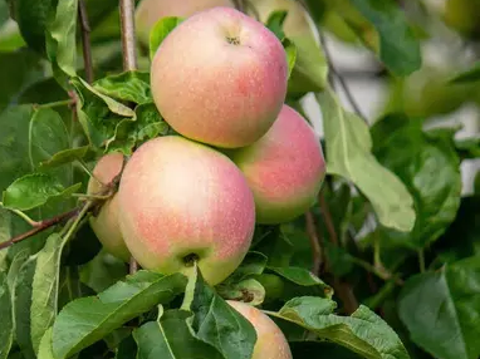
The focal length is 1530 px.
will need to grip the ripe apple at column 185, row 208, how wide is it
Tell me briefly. Close to 7.3 centimetres.
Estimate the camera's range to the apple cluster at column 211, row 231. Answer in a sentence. It's roughly 71.8 centimetres from the lens.
